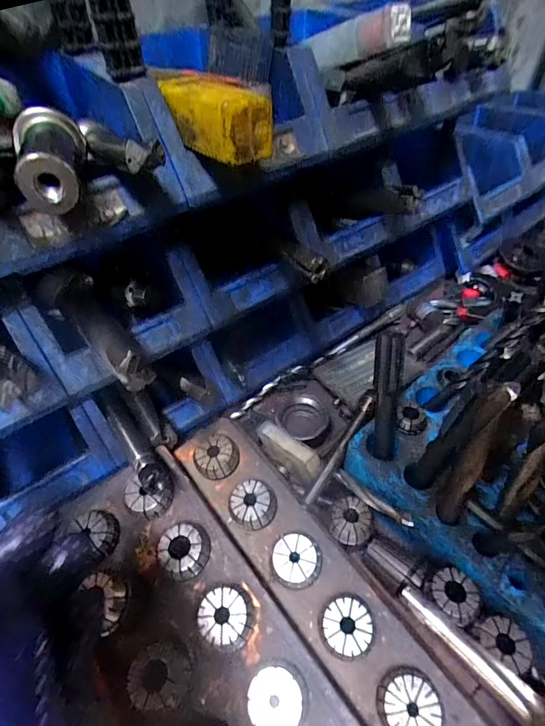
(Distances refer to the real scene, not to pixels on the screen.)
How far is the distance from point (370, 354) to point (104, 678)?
1.051 feet

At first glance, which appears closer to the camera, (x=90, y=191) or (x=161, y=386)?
(x=90, y=191)

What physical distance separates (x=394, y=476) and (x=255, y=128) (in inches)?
9.05

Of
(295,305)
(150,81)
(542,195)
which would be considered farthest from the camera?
(542,195)

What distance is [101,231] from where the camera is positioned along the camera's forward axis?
211 mm

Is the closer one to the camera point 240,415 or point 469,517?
point 469,517

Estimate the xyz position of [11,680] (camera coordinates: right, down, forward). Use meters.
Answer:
(-0.060, 0.073, 0.093)

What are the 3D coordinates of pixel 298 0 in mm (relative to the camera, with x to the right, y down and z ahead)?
(23, -330, 369)

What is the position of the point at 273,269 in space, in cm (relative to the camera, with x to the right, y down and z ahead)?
(0.1, -7.4, 32.1)

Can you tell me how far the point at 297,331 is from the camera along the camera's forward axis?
40.2 centimetres

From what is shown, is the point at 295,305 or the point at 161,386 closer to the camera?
the point at 161,386

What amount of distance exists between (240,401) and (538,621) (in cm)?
26.1

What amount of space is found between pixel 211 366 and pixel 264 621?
202mm

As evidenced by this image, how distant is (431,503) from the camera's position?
10.58 inches

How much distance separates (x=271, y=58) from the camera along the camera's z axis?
0.842ft

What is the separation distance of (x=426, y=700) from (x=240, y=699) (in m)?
0.095

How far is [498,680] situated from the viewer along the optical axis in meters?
0.210

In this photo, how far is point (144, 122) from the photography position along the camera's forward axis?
213mm

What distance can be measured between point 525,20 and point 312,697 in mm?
745

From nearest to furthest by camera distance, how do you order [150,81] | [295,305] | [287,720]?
[287,720] < [150,81] < [295,305]

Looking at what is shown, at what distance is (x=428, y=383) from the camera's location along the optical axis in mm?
337

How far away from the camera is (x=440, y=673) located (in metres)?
0.222

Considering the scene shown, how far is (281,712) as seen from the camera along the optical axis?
19.6 centimetres
